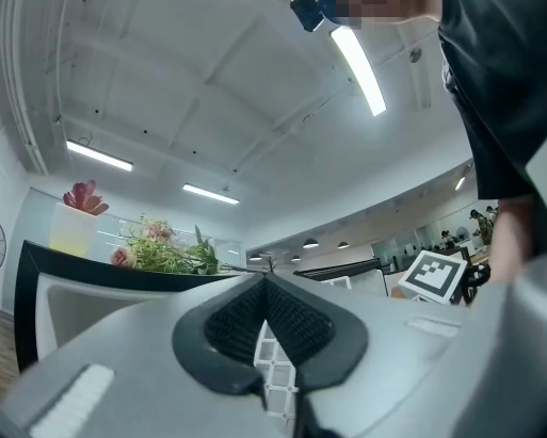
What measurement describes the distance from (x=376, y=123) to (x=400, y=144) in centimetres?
72.8

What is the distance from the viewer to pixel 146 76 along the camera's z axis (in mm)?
1528

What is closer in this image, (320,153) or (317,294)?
(317,294)

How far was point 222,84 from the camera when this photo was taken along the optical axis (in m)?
2.019

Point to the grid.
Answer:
(272,380)

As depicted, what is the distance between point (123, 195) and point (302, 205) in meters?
4.691

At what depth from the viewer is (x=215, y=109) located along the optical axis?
2.430 metres

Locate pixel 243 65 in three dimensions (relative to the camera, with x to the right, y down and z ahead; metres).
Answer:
(-0.447, -2.321, 1.776)

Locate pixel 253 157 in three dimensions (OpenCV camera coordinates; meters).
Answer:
(-0.492, -1.500, 3.690)

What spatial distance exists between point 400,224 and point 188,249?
200.04 inches

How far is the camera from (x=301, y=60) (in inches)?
69.15

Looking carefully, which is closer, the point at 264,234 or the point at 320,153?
the point at 320,153

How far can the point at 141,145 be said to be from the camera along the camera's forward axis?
8.649ft

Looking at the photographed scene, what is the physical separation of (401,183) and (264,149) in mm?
3079

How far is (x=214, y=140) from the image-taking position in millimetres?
3091

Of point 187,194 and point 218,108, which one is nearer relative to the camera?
point 218,108

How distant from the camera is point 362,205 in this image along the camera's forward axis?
3363 millimetres

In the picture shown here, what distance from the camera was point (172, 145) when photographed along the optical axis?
2.984m
